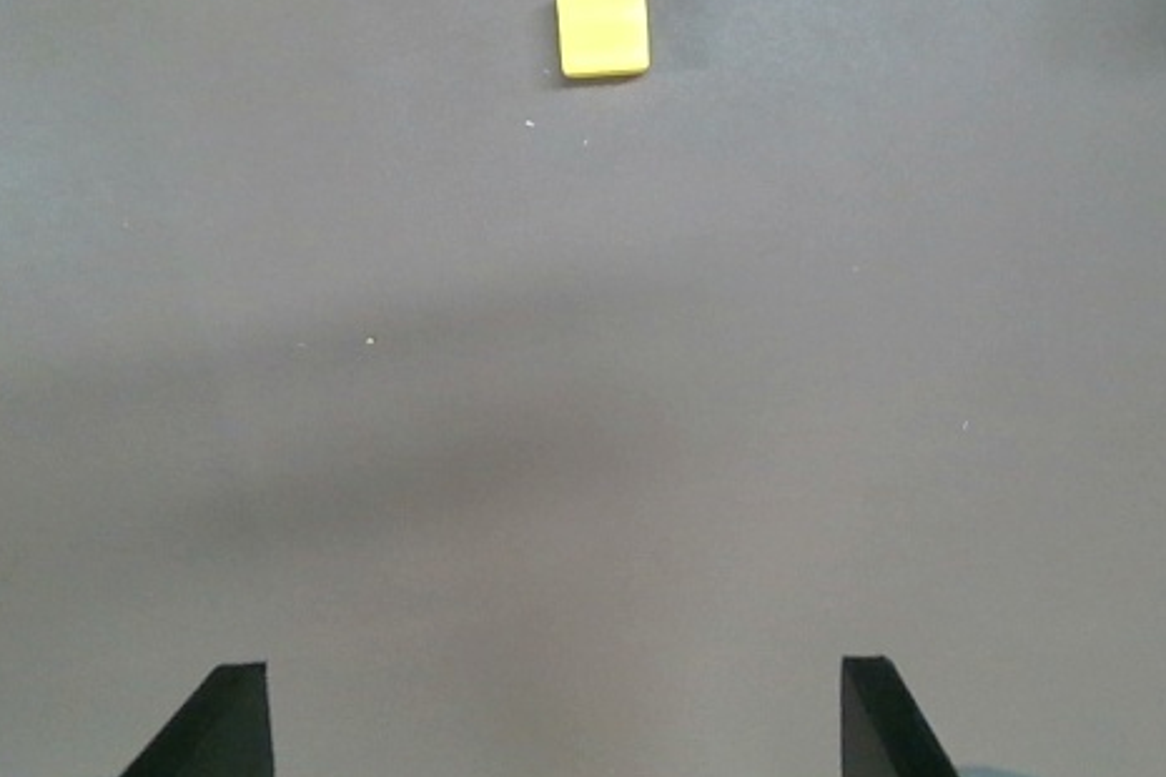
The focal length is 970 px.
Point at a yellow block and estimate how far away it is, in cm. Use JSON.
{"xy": [600, 18], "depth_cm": 54.3}
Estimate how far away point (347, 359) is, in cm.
63.1
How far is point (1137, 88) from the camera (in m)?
0.592
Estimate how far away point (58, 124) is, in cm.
60.3
